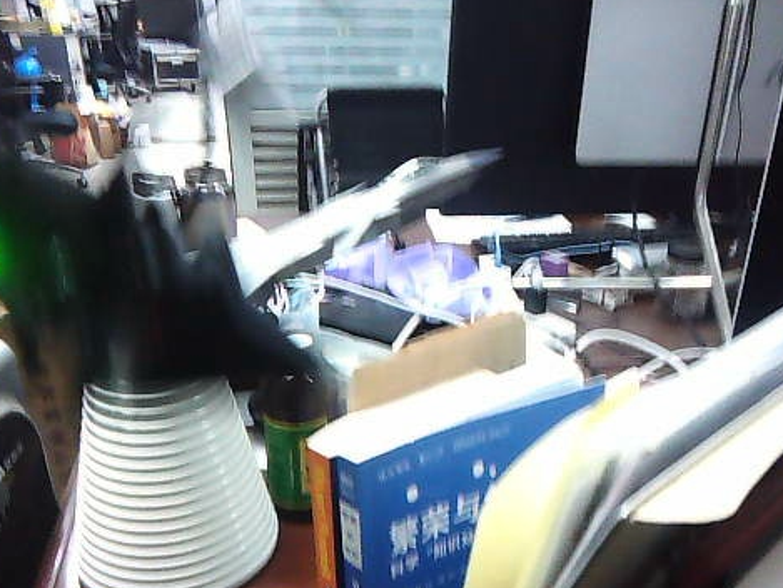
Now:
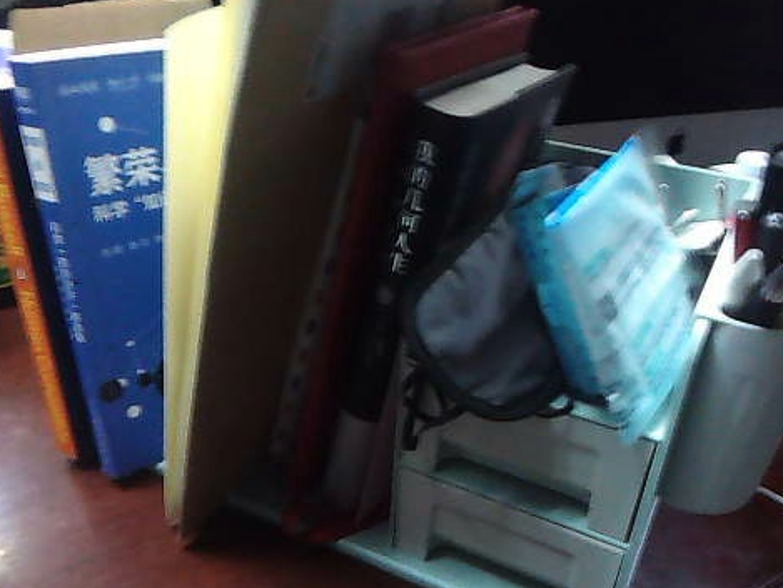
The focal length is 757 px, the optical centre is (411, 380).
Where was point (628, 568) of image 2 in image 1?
out of view
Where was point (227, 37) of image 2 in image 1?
[532, 557]
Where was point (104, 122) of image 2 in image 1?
[410, 493]
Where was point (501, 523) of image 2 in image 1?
out of view
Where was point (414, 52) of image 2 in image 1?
[730, 544]
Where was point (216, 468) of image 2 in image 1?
out of view
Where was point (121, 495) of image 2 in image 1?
out of view
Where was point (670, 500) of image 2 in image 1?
out of view
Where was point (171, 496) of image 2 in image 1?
out of view
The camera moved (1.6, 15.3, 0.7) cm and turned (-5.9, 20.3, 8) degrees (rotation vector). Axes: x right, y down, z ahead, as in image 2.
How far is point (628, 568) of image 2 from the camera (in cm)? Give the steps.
Match in image 1: out of view, so can't triangulate
Depth by eye ≈ 34.9 cm
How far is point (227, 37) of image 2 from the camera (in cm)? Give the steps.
Match in image 1: (532, 557)
Lens distortion: small
Without the rotation = (532, 557) rotated by (5.9, -20.3, -8) degrees = (280, 477)
Parallax in y = 477 - 37 = 440 px
Pixels from centre = 477 - 380 = 97 px
Depth = (focal length · move down - pixels from centre · move ahead) / parallax = (757 · 15.3 - 97 · 0.7) / 440 = (11582.1 - 67.9) / 440 = 11514.2 / 440 = 26.2 cm
